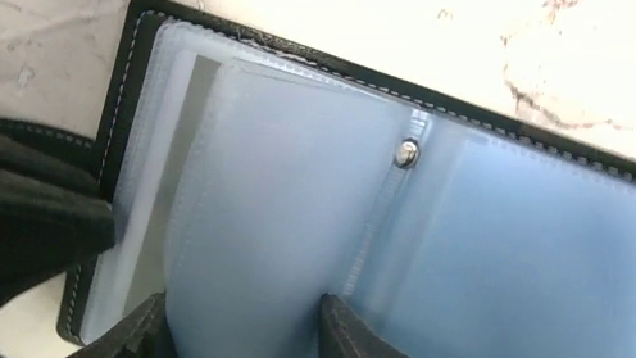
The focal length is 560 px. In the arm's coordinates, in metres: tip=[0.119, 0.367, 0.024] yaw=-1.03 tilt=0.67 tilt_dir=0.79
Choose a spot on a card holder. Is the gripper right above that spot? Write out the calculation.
Card holder: pixel (564, 275)
Going straight down, the gripper lands at: (247, 306)
Offset right in the image ≈ 0.079 m
Offset up in the image ≈ 0.012 m
Image right, in the arm's axes = (cos(yaw), sin(yaw)) = (cos(-1.03), sin(-1.03)) = (0.515, -0.857)
Image up, in the arm's axes = (-sin(yaw), cos(yaw)) = (0.857, 0.515)
Move = offset right · image right + offset up · image up = 0.079 · (0.515, -0.857) + 0.012 · (0.857, 0.515) = (0.051, -0.062) m
Target = tip + move = (0.119, 0.367) + (0.051, -0.062) = (0.170, 0.305) m
Length of the move = √(0.051² + (-0.062)²) = 0.080 m
Lined up (within 0.02 m)? 0.080 ≥ 0.02, so no
